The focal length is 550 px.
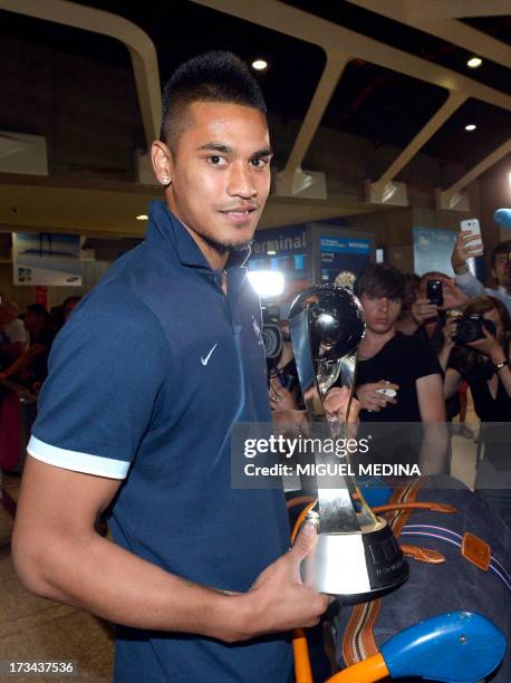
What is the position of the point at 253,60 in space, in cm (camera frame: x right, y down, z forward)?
(-2, -396, 773)

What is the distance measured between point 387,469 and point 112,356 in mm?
1624

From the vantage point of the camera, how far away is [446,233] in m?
12.2

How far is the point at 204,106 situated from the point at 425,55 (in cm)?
852

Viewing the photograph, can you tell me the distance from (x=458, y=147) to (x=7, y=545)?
11.7 metres

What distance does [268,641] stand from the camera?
0.89m

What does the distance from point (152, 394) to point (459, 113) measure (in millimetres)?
11138

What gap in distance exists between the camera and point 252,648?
0.87 m

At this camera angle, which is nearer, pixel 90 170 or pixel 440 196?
pixel 90 170

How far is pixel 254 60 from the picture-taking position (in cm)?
772

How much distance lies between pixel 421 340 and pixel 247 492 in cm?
175

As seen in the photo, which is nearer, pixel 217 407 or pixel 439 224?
pixel 217 407

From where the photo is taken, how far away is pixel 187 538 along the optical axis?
2.63ft

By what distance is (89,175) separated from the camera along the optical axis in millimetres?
7875

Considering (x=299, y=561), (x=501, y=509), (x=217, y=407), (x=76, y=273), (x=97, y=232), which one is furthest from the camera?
(x=97, y=232)

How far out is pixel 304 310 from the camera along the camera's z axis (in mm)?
773

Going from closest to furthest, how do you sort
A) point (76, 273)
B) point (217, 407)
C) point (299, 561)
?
1. point (299, 561)
2. point (217, 407)
3. point (76, 273)

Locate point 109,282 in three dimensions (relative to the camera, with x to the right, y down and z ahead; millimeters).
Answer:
(-200, -81, 754)

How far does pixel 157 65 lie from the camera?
7102 mm

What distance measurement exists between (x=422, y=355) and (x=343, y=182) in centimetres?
896

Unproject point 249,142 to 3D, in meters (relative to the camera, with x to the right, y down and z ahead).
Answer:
(-0.01, -0.32, 0.88)

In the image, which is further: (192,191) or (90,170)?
(90,170)

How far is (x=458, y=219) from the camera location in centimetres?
1250
